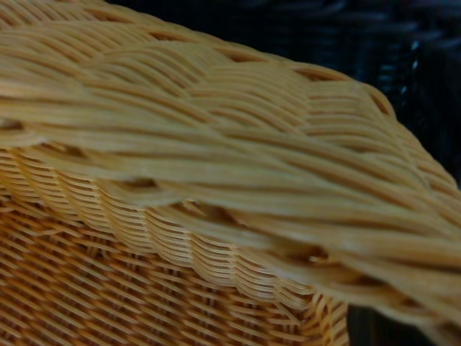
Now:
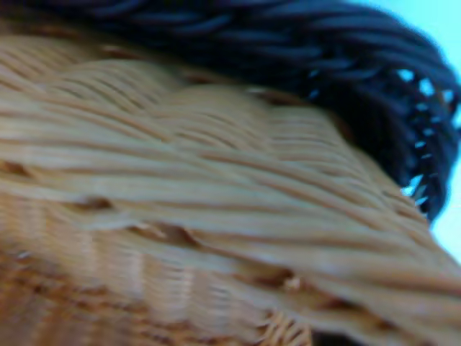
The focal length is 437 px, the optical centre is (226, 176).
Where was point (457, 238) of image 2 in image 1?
out of view
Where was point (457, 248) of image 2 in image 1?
out of view
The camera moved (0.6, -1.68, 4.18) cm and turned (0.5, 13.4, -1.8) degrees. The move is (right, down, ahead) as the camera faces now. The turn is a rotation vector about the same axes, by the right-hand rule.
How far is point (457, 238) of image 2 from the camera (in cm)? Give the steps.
In image 1: out of view, so can't triangulate
Depth ≈ 25.2 cm
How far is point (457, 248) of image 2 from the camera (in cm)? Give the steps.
In image 1: out of view, so can't triangulate
Depth ≈ 25.6 cm
